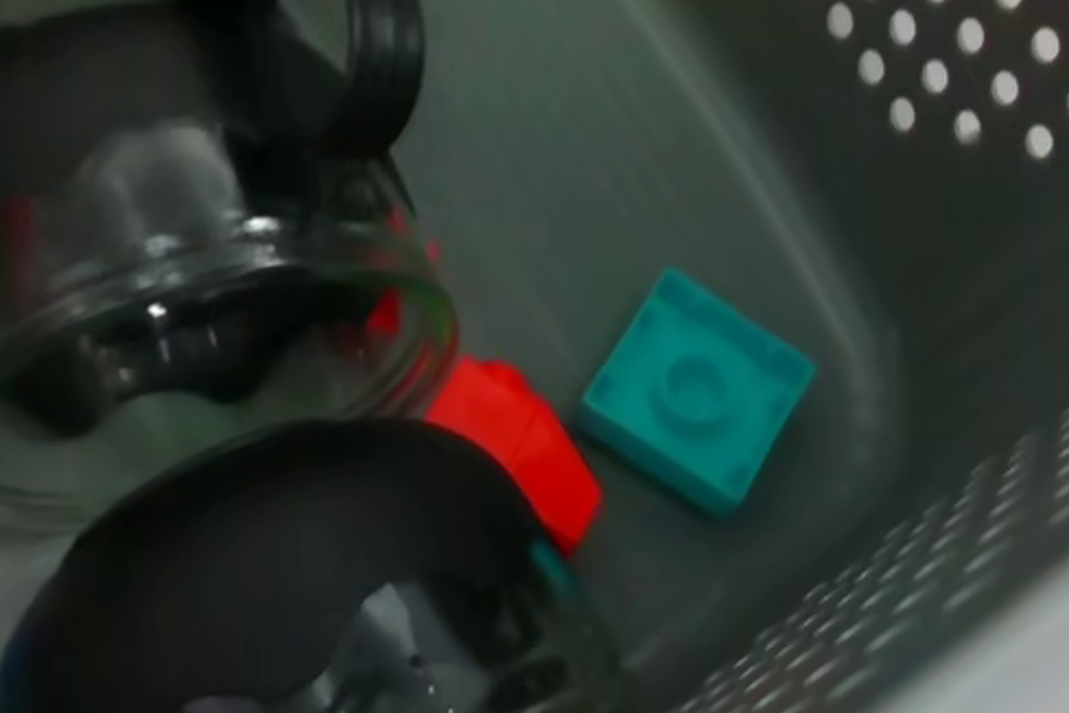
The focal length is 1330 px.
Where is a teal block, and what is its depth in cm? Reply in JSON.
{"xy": [698, 390], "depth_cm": 23.3}
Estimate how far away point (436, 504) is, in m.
0.151
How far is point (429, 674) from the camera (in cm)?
14.3
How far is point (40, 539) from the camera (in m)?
0.211
